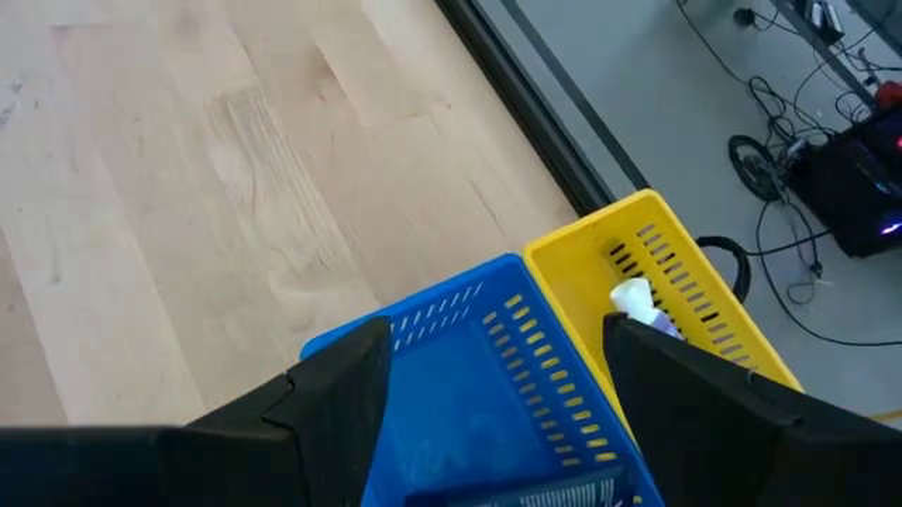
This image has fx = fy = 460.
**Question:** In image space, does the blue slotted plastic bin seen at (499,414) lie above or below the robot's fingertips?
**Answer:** Below.

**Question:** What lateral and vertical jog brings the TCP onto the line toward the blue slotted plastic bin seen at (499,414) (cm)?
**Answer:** right by 1.3, down by 10.7

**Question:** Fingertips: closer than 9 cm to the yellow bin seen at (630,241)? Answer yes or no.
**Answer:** No.

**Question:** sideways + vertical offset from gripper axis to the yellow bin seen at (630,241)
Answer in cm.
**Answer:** right by 10.2, down by 3.7

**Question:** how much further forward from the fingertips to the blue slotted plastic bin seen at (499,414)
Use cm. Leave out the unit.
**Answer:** 9.9

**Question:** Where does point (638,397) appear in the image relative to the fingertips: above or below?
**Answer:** Below.

